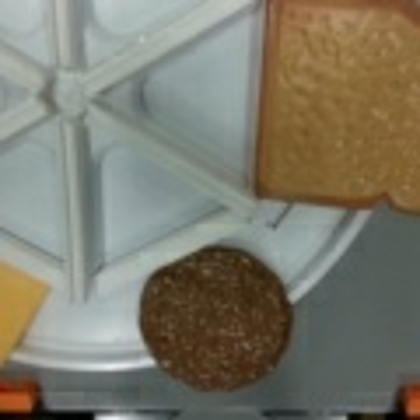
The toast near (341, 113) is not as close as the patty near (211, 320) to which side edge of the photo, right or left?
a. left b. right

a

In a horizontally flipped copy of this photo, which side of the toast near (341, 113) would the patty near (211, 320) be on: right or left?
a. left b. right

b

